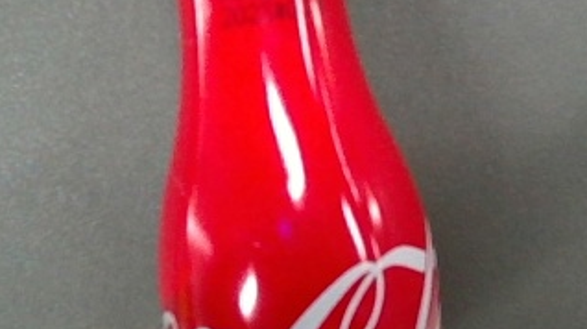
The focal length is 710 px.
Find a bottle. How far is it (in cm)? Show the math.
Pixel: (299, 259)
Edge pixels: (162, 213), (420, 199)
Apparent span = sqrt((420 - 162)^2 + (213 - 199)^2) = 258 px
Physical span ≈ 4.1 cm
Depth = focal length * physical span / apparent span = 710 * 4.1 / 258 = 11.3 cm
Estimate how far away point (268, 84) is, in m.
0.10
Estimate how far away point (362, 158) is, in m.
0.11
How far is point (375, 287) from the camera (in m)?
0.11
